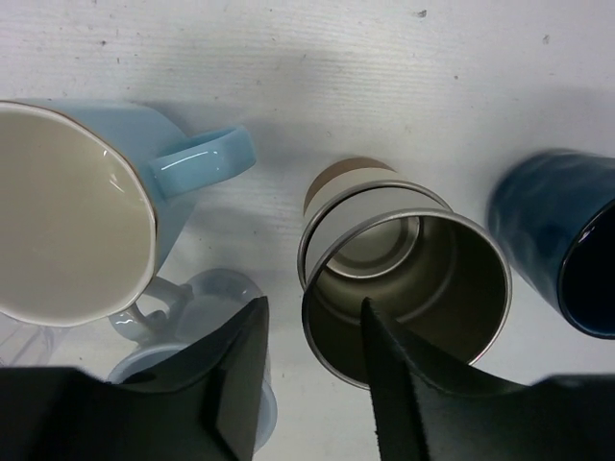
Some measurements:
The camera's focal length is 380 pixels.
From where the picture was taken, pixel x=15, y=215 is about 14.6 centimetres away.
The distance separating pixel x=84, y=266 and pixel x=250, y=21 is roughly 15.2 centimetres.
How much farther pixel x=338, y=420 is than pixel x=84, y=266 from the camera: 19.1 centimetres.
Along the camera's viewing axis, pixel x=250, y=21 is 20.5 centimetres out.
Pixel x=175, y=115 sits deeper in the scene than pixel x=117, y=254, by 6.5 centimetres.
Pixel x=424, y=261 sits 19.9 centimetres from the camera.
